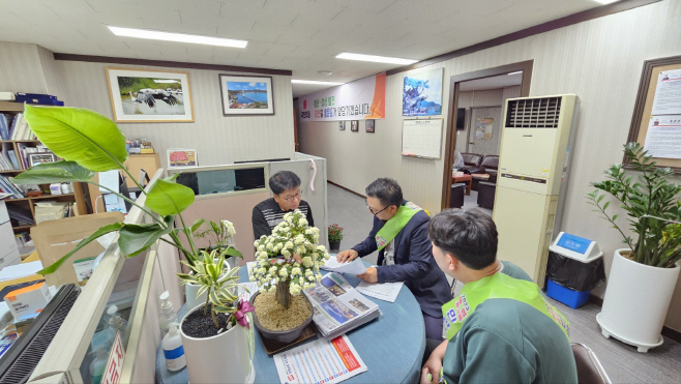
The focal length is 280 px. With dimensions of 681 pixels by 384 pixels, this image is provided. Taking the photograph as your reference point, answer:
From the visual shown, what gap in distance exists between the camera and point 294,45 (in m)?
3.32

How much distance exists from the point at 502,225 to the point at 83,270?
128 inches

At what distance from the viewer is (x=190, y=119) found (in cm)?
440

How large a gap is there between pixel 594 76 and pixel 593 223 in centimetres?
126

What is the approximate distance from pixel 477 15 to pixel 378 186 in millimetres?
1964

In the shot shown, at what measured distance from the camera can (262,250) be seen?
0.98m

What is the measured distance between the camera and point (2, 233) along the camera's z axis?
293cm

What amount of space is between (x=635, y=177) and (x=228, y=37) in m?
3.96

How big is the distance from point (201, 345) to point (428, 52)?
4031mm

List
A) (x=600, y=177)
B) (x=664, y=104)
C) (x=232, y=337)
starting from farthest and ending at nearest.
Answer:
(x=600, y=177)
(x=664, y=104)
(x=232, y=337)

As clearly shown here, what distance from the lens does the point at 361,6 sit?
2.28 meters

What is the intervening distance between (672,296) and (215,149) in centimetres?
539

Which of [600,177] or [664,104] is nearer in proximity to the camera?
[664,104]

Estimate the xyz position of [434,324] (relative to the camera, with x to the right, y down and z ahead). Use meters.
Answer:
(0.51, 0.72, 1.53)

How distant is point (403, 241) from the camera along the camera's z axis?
1.68 m

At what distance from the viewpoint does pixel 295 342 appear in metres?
1.03

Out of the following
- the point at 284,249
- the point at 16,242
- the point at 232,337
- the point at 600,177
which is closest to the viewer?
the point at 232,337

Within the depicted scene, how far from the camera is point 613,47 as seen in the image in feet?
7.41

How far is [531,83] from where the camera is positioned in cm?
289

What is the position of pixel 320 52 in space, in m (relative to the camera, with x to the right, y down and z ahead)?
(-0.26, -1.80, 3.64)

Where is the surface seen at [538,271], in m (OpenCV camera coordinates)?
(1.88, 0.76, 2.67)

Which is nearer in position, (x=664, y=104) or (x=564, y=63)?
(x=664, y=104)

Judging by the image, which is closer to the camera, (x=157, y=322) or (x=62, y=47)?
(x=157, y=322)
